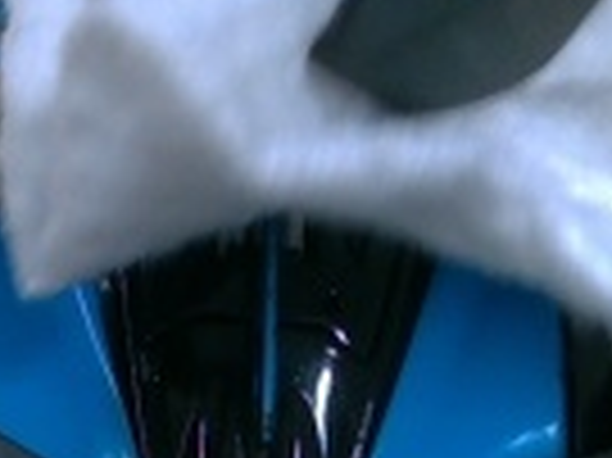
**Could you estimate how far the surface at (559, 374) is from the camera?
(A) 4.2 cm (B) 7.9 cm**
B

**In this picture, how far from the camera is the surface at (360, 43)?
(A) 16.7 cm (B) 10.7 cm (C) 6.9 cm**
C

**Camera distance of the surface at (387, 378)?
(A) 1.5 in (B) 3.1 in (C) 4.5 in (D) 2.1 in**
B

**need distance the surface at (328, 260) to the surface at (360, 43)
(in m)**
0.019 m

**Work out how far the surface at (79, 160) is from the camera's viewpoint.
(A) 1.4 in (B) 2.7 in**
B

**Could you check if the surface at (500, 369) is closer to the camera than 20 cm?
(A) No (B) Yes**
B

